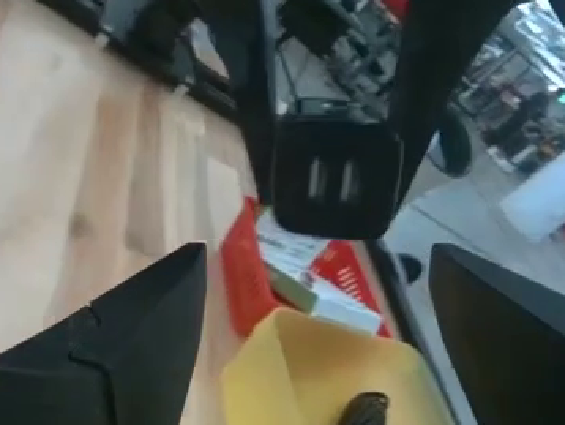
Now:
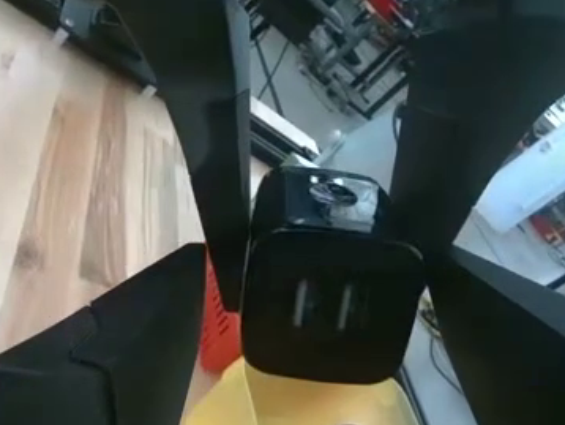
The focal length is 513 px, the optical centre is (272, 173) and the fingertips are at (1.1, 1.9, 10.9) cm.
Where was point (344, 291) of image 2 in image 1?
[345, 167]
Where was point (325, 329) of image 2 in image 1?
[332, 200]
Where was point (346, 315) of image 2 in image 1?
[347, 188]
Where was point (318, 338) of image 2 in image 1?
[327, 209]
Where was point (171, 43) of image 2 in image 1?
out of view
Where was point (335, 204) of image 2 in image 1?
[336, 107]
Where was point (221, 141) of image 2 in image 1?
[256, 70]
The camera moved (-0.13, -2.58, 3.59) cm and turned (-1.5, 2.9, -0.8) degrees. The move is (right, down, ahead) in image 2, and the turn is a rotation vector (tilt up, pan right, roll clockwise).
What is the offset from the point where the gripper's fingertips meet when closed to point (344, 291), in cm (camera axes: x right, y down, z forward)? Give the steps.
Same point in image 1: (345, 167)
Lens distortion: small
Without the rotation = (345, 167) rotated by (1.5, -2.9, 0.8) degrees = (319, 154)
Parallax in y = 154 - 291 = -137 px
Pixels from centre = 154 - 173 = -19 px
Depth = (focal length * move down - pixels from centre * move ahead) / parallax = (513 * (-2.58) - (-19) * 3.59) / (-137) = (-1323.54 - (-68.21)) / (-137) = -1255.33 / (-137) = 9.2 cm
Right of the camera = (x - centre x) * depth / focal length = (344 - 272) * 9.2 / 513 = 1.3 cm
Down from the camera = (y - centre y) * depth / focal length = (291 - 173) * 9.2 / 513 = 2.1 cm
From the fingertips = (right, down, depth) - fingertips = (1.3, 2.1, 9.2) - (1.1, 1.9, 10.9) = (0.2, 0.2, -1.7) cm
Would the fingertips close on that exact spot? yes
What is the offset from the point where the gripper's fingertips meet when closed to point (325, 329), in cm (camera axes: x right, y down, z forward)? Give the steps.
Same point in image 1: (332, 200)
Lens distortion: small
Without the rotation = (332, 200) rotated by (1.5, -2.9, 0.8) degrees = (305, 187)
Parallax in y = 187 - 329 = -142 px
Pixels from centre = 187 - 173 = 14 px
Depth = (focal length * move down - pixels from centre * move ahead) / parallax = (513 * (-2.58) - 14 * 3.59) / (-142) = (-1323.54 - 50.26) / (-142) = -1373.8 / (-142) = 9.7 cm
Right of the camera = (x - centre x) * depth / focal length = (325 - 272) * 9.7 / 513 = 1.0 cm
Down from the camera = (y - centre y) * depth / focal length = (329 - 173) * 9.7 / 513 = 2.9 cm
From the fingertips = (right, down, depth) - fingertips = (1.0, 2.9, 9.7) - (1.1, 1.9, 10.9) = (-0.1, 1.0, -1.2) cm
Would the fingertips close on that exact spot? yes
